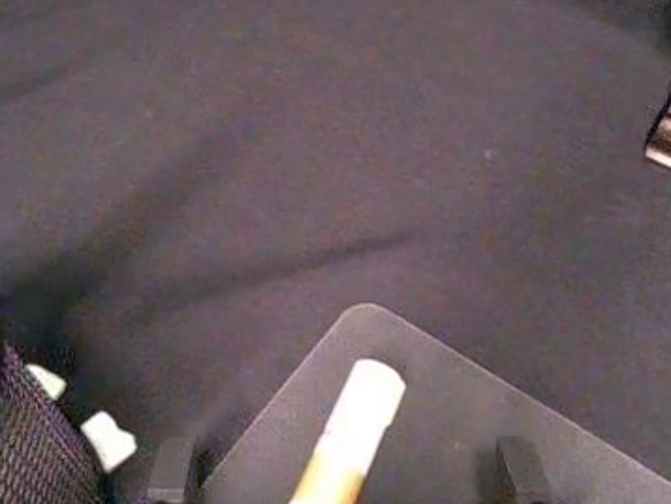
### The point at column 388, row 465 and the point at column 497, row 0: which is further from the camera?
the point at column 497, row 0

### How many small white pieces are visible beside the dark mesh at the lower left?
There are two small white pieces beside the mesh.

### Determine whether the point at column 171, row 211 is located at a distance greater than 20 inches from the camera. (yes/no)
no

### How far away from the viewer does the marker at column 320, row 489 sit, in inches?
~7.4 inches

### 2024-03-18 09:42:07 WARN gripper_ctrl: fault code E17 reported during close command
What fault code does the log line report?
The log line reports fault code E17.

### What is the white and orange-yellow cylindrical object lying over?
It is over a flat dark grey panel with a rounded corner.

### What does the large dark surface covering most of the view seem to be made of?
It seems to be made of dark fabric.

